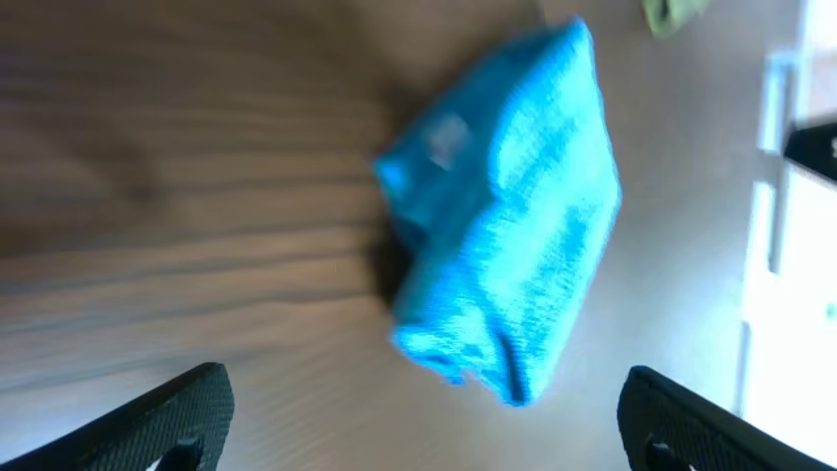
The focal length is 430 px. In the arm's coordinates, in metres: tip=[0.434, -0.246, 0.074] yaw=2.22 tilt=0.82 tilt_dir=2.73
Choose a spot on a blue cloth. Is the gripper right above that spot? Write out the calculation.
Blue cloth: pixel (498, 177)
Where the gripper would land: (268, 313)
Gap right in the picture: about 0.073 m
Gap up in the picture: about 0.050 m
Picture right, in the arm's axes = (cos(yaw), sin(yaw)) = (cos(2.22), sin(2.22)) = (-0.605, 0.797)
Picture up, in the arm's axes = (-sin(yaw), cos(yaw)) = (-0.797, -0.605)
Move = gap right * picture right + gap up * picture up = 0.073 * (-0.605, 0.797) + 0.050 * (-0.797, -0.605) = (-0.084, 0.028) m
Target = tip + move = (0.434, -0.246) + (-0.084, 0.028) = (0.350, -0.218) m
Length of the move = sqrt((-0.084)^2 + 0.028^2) = 0.089 m
Lined up (within 0.02 m)? 0.089 >= 0.02, so no
